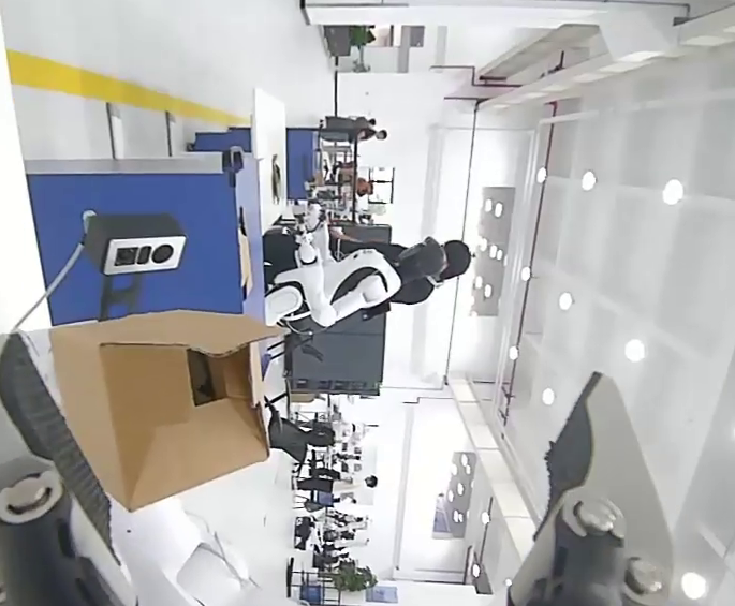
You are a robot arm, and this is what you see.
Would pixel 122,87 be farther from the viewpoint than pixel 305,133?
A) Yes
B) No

B) No

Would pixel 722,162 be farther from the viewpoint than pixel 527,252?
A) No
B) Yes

A) No

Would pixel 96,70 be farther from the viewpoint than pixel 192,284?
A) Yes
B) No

A) Yes

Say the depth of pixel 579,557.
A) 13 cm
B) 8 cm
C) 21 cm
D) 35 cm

B) 8 cm

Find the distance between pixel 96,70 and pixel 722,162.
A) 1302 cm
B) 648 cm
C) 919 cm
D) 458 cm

B) 648 cm

